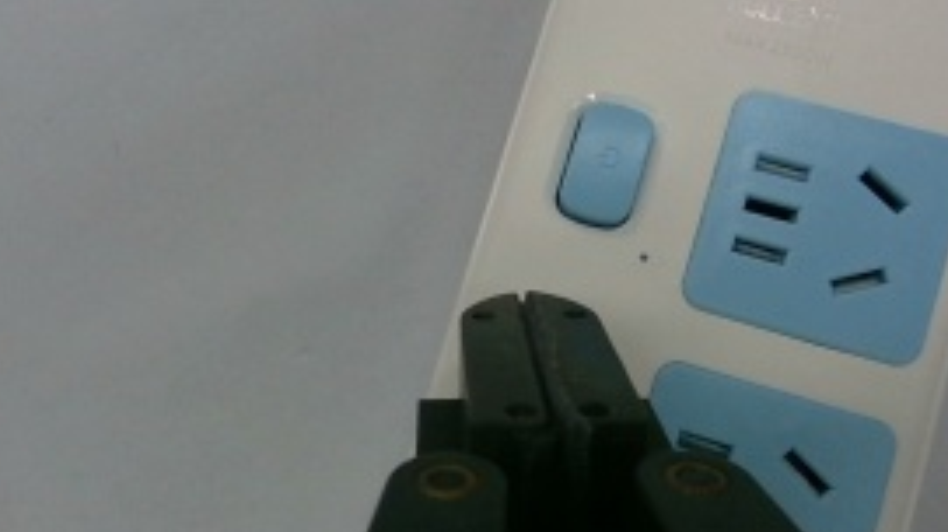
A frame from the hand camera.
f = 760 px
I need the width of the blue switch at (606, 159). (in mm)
roughly 11 mm
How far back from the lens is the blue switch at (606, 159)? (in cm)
roughly 11.4 cm
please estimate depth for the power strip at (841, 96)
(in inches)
roughly 4.4 in
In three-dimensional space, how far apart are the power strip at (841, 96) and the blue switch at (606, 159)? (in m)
roughly 0.036 m
